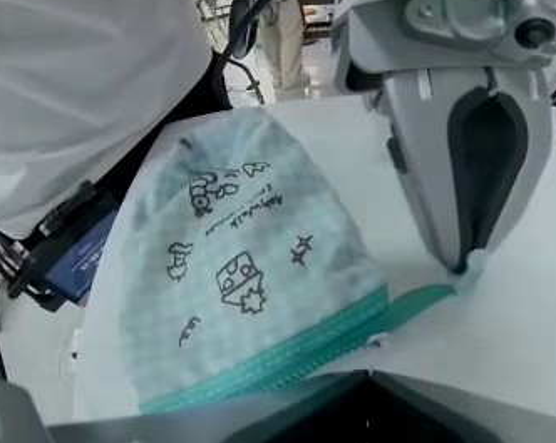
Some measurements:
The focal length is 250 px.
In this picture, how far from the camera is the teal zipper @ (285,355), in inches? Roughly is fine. 4
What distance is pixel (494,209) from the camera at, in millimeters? 91
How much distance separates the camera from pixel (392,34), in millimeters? 80
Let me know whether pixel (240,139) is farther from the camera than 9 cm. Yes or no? Yes
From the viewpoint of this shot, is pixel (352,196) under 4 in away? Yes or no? No
